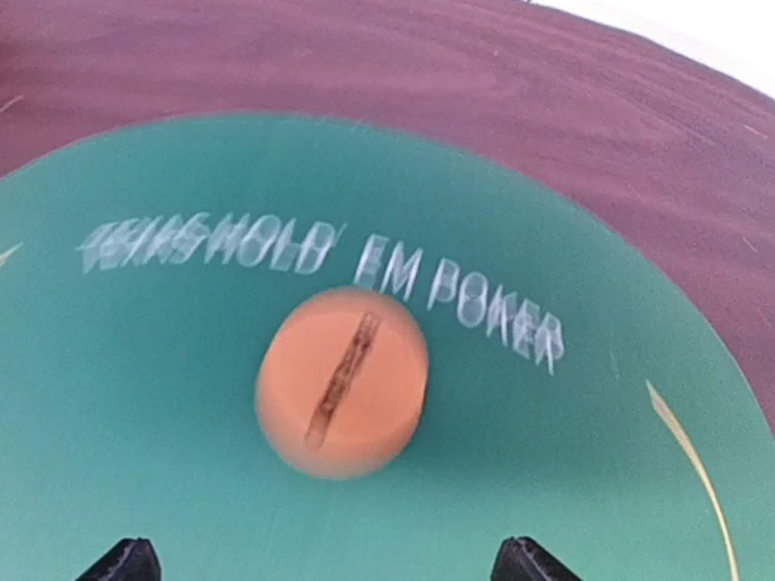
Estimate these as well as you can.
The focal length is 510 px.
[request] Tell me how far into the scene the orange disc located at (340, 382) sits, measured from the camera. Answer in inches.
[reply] Roughly 6.2 inches from the viewpoint.
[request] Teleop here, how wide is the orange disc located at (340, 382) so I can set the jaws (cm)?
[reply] Around 5.3 centimetres across.
